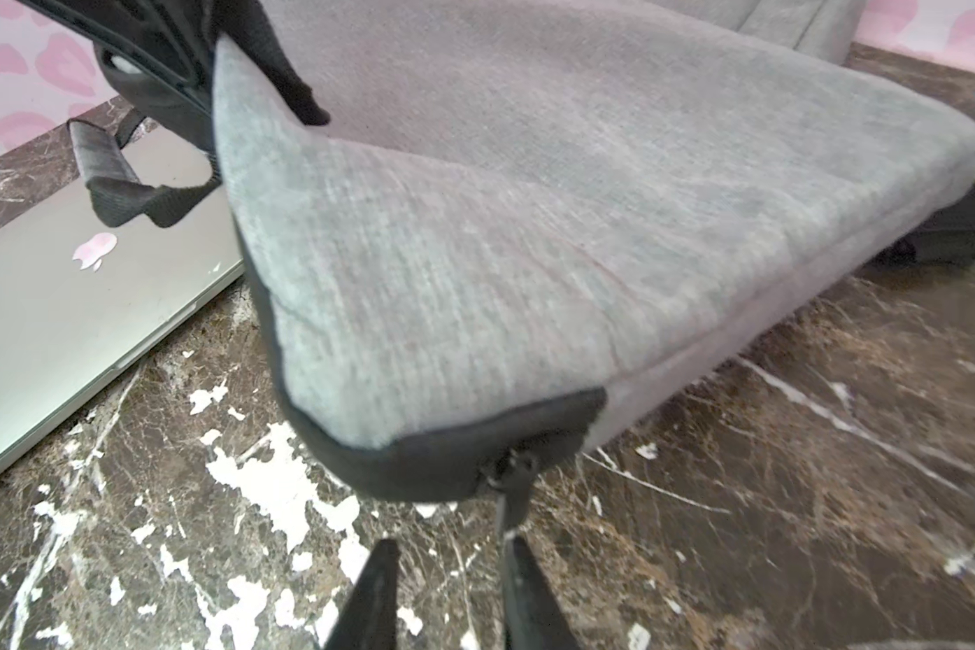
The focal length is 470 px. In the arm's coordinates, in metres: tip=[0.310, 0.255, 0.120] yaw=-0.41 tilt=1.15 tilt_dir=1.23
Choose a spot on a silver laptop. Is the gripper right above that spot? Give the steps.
Silver laptop: at (1, 341)
Spot straight below the gripper: (498, 632)
Error right in the image ~ -0.309 m
Error up in the image ~ 0.146 m
Image right, in the arm's axes = (cos(yaw), sin(yaw)) = (cos(-0.41), sin(-0.41)) = (0.917, -0.399)
Image up, in the arm's axes = (-sin(yaw), cos(yaw)) = (0.399, 0.917)
Move = error right * image right + error up * image up = -0.309 * (0.917, -0.399) + 0.146 * (0.399, 0.917) = (-0.225, 0.257) m
New position = tip + move = (0.310, 0.255) + (-0.225, 0.257) = (0.085, 0.512) m
Distance to move = sqrt((-0.225)**2 + 0.257**2) = 0.342 m
Lined up (within 0.02 m)? 0.342 >= 0.02, so no
